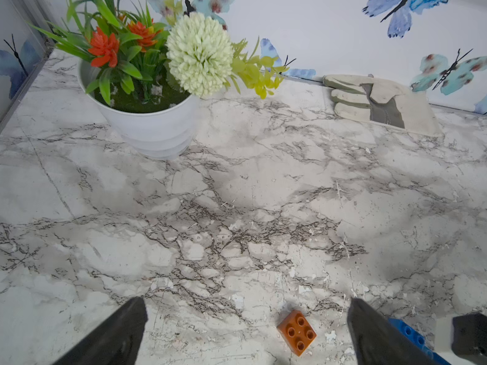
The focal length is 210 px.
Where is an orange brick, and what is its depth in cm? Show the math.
Pixel: (297, 332)
Edge pixels: (285, 340), (309, 324)
Size in pixels = √((309 - 285)² + (340 - 324)²) = 29 px
True size ≈ 3.4 cm
Distance = focal length × true size / size in pixels = 210 × 3.4 / 29 = 24.6 cm
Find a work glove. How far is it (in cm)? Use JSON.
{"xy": [380, 102], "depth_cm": 43.6}
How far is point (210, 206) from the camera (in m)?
0.303
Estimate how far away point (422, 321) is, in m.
0.286
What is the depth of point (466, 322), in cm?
17.0
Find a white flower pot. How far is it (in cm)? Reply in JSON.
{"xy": [149, 132], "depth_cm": 23.3}
